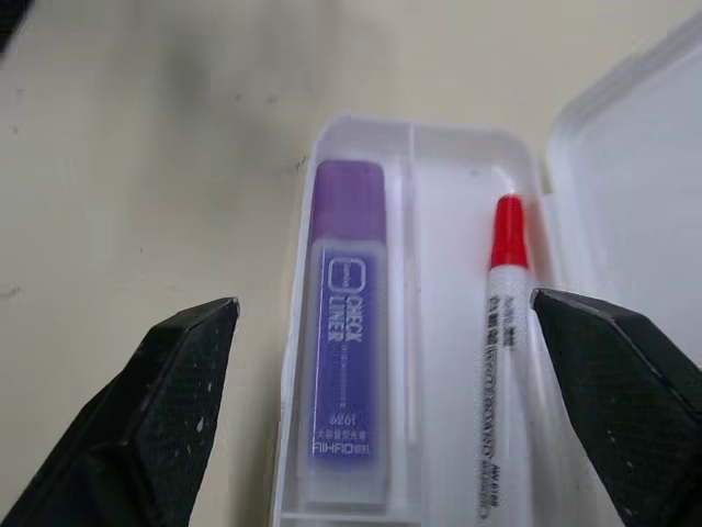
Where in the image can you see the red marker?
[506, 320]

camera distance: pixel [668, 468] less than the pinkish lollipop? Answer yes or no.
can't see any pinkish lollipop

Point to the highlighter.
[346, 361]

